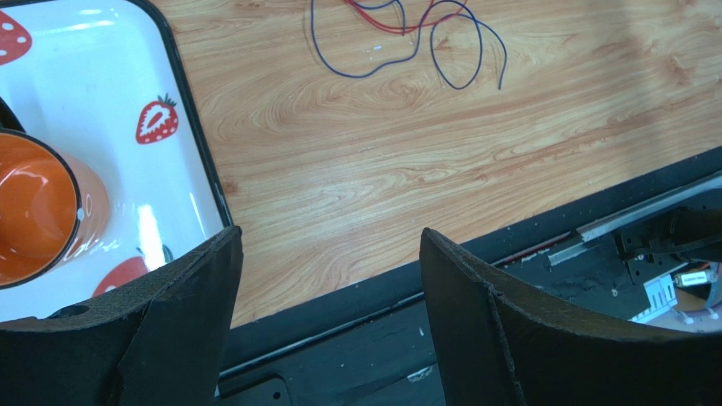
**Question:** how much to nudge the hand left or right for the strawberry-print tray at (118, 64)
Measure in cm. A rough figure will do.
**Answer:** 17 to the left

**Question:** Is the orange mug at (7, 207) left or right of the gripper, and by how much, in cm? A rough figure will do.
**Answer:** 23 to the left

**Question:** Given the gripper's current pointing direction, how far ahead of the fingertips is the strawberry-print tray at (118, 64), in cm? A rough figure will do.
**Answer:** 20

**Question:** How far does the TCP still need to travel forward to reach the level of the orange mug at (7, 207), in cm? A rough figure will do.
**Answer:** 9

